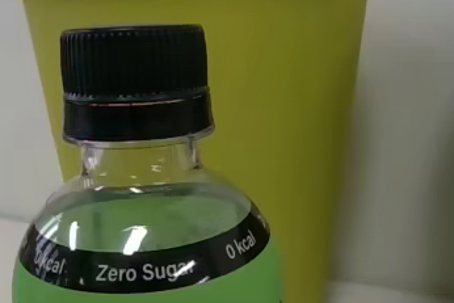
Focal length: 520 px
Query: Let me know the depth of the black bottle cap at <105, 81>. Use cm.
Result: 9.6cm
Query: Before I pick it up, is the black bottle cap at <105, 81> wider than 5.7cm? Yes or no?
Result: no
